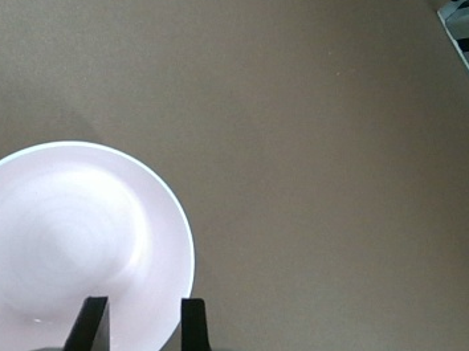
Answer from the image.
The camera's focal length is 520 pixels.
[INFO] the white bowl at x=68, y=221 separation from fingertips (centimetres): 12.5
